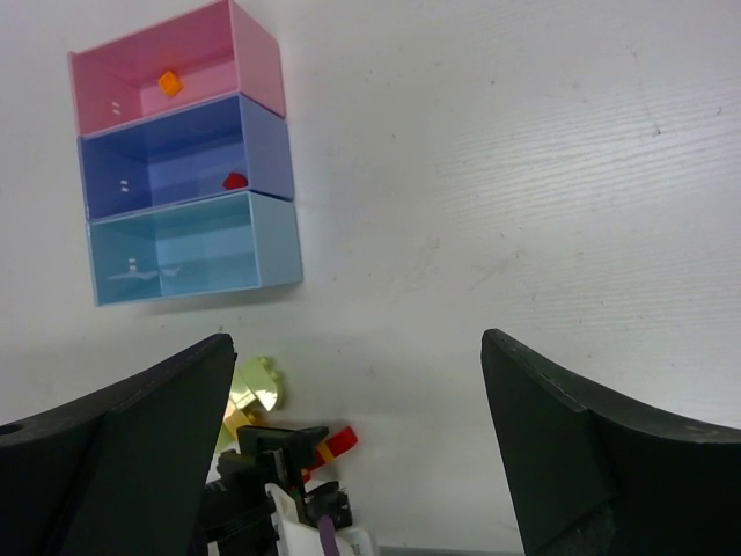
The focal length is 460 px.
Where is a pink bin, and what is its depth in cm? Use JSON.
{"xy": [217, 49], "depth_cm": 40.8}
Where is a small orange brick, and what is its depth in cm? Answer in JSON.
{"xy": [170, 83], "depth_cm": 43.5}
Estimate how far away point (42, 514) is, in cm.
6.4
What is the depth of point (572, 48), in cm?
33.5
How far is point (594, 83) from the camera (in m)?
0.331
